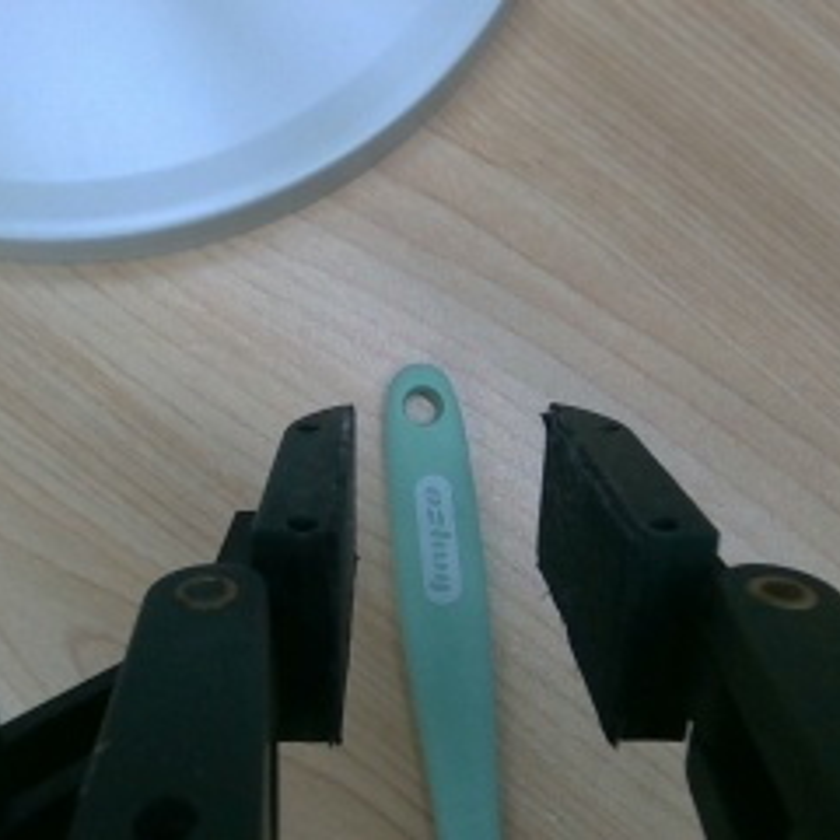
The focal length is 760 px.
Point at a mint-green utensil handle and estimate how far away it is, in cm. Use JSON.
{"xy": [432, 491], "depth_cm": 14.8}
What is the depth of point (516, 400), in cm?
15.8
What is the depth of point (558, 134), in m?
0.16
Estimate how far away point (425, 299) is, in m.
0.16
